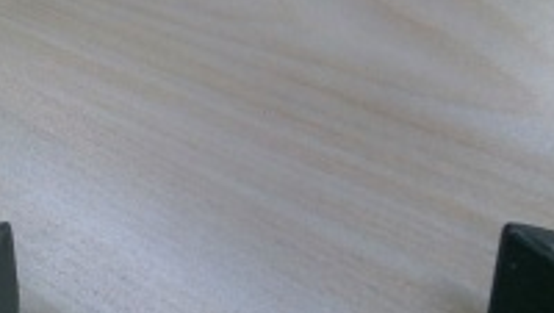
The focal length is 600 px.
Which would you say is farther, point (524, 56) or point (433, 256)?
point (524, 56)

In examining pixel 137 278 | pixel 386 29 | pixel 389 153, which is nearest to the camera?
pixel 137 278

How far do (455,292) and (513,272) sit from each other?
0.024 meters

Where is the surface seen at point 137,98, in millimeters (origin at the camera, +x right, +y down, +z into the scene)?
(-30, -12, 127)

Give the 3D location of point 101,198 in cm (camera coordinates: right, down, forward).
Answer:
(-3.4, 0.8, 11.3)

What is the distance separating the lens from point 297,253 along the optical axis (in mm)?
111

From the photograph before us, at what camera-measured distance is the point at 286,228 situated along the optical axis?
113 millimetres

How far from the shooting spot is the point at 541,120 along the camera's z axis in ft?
0.442

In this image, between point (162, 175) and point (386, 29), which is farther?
point (386, 29)

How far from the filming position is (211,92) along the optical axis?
0.130 meters

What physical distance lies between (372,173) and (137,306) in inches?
2.08

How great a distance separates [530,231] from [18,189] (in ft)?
0.290

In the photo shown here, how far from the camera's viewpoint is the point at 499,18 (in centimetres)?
15.1

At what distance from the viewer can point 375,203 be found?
0.390 ft

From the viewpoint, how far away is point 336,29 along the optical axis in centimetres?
14.5

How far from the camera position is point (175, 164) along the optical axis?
0.119 m

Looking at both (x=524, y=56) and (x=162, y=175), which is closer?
(x=162, y=175)

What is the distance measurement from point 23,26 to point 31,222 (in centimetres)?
5.2

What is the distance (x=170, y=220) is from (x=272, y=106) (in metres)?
0.034

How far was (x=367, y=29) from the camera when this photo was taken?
14.6 cm

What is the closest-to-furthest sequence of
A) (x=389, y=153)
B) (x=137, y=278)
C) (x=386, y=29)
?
(x=137, y=278) < (x=389, y=153) < (x=386, y=29)

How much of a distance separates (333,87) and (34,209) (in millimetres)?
67

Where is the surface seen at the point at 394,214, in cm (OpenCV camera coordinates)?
(2.2, 1.1, 11.8)
